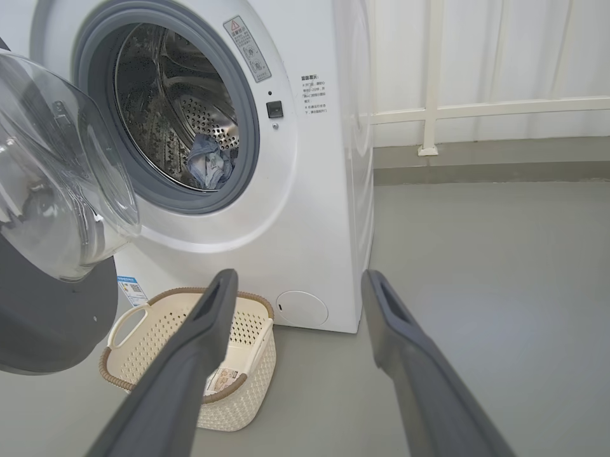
Determine whether the spot at pixel 23,440 or the spot at pixel 33,390 is closer to the camera.
the spot at pixel 23,440

I want to know how far the spot at pixel 74,428 is from the camera. (Unit: centimetres)
around 53.0cm

is the camera less than 90cm away from the spot at pixel 566,336
Return a boolean.
true

Estimate, in the real 3D scene, the distance from the spot at pixel 593,388 to the spot at pixel 74,428. (Unit: centimetres)
around 85.6cm

How far do you reckon the spot at pixel 23,440 is from the spot at pixel 566,336 in centimetres?
around 98.2cm

In three-dimensional space, how far apart are the spot at pixel 358,179 and the spot at pixel 504,393 in centimetres?
around 39.9cm

